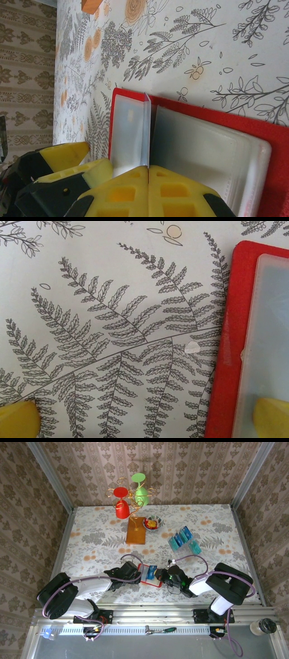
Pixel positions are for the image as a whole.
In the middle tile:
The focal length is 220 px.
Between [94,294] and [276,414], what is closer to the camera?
[276,414]

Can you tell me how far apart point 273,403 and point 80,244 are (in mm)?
109

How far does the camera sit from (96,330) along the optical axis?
0.330 ft

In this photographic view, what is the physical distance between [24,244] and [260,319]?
0.118 meters

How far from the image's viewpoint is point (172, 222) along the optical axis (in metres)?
0.110

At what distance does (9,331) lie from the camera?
0.097m

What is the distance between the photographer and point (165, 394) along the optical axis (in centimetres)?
10.0

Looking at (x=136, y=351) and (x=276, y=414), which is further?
(x=136, y=351)

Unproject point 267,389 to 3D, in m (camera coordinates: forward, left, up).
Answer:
(0.100, -0.057, -0.028)

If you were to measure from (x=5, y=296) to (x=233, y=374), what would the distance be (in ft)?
0.365

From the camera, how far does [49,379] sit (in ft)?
0.316

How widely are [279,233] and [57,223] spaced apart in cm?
11.3

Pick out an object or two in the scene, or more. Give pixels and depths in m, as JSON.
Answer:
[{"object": "card holder", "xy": [219, 365], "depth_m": 0.100}]

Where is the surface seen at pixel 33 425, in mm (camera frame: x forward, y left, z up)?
(90, 47, -41)

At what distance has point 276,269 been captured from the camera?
0.346 feet

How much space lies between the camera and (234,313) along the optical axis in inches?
4.02

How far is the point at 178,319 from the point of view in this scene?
0.341 ft
